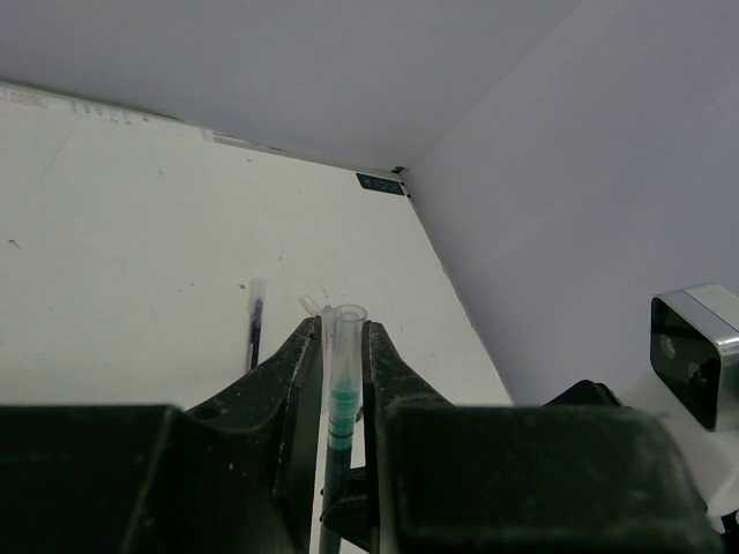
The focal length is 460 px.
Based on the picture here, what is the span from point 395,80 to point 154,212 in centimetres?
40.5

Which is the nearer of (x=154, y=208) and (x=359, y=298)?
(x=154, y=208)

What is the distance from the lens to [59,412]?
34 millimetres

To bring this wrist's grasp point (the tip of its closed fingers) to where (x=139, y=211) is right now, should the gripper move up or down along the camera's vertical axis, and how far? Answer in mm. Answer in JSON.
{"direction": "up", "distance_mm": 89}

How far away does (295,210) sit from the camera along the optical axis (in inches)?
24.33

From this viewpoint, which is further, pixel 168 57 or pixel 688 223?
pixel 688 223

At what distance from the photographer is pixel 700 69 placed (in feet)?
1.868

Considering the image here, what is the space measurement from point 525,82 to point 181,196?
56.4 centimetres

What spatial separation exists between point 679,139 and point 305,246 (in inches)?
20.01

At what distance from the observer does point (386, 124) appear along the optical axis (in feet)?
2.476

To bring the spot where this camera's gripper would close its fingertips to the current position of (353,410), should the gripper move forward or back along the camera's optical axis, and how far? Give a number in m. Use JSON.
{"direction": "back", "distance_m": 0.072}

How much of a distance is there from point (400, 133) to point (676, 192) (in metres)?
0.424

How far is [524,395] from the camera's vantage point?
74.0cm

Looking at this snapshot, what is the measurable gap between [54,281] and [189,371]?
13.7 cm

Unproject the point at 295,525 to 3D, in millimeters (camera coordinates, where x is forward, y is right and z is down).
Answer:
(72, -11, 39)

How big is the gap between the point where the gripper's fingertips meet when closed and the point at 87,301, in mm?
334

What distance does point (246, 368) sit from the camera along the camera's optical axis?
450 mm

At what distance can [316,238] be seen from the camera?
61.6 cm

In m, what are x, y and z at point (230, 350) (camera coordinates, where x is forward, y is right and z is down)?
(0.450, -0.130, 0.069)

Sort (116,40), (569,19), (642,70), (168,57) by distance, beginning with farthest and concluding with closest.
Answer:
1. (569,19)
2. (642,70)
3. (168,57)
4. (116,40)

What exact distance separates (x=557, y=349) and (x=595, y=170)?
0.274 meters

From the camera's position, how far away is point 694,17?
0.573 m

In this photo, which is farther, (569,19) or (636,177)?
(569,19)

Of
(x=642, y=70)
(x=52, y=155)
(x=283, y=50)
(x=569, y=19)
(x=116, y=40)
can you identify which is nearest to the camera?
(x=52, y=155)

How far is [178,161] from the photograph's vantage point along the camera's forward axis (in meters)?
0.537

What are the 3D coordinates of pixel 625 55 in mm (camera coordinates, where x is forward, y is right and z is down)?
(627, 370, -315)

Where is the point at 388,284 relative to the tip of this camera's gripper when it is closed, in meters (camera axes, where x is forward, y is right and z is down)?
(0.511, 0.046, -0.012)
